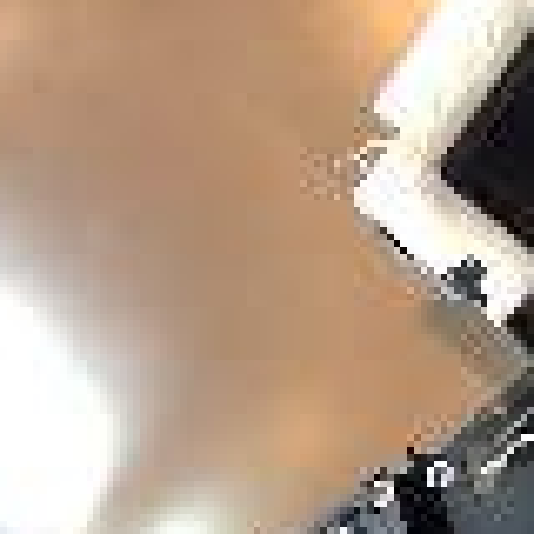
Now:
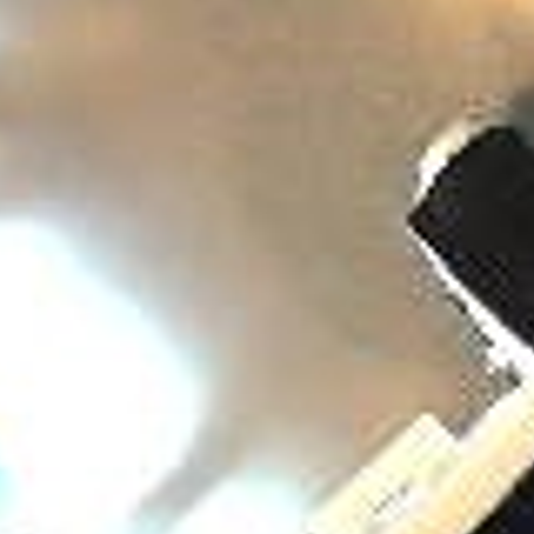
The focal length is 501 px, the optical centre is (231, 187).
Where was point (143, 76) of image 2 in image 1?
[347, 216]
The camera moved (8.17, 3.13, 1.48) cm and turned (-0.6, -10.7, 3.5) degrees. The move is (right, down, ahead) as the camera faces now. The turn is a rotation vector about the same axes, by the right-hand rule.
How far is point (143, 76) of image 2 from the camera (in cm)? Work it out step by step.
Match in image 1: (347, 216)
Lens distortion: small
With the camera's turn undone = (347, 216) rotated by (0.6, 10.7, -3.5) degrees = (453, 202)
Shift in x = 453 − 143 = 310 px
Pixels from centre = 453 − 231 = 222 px
Depth = (focal length × move right − pixels from centre × move ahead) ÷ shift = (501 × 8.17 − 222 × 1.48) ÷ 310 = (4093.17 − 328.56) ÷ 310 = 3764.61 ÷ 310 = 12.1 cm
